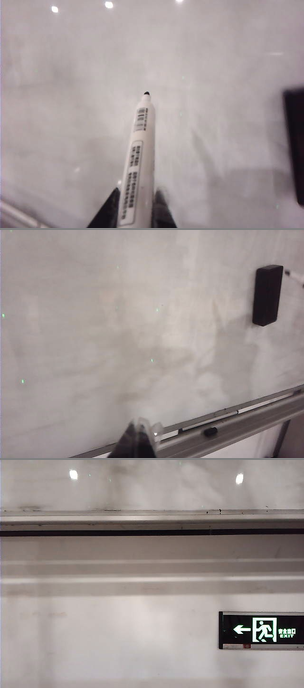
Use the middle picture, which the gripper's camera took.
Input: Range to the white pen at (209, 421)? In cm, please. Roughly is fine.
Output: 57 cm
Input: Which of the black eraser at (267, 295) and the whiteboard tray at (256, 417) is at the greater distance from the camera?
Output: The whiteboard tray
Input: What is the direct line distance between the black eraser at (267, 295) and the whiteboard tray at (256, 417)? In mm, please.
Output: 360 mm
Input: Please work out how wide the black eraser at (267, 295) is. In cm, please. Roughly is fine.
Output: 6 cm
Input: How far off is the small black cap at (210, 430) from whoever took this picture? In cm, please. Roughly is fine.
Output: 55 cm
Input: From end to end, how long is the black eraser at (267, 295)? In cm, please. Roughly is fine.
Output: 13 cm
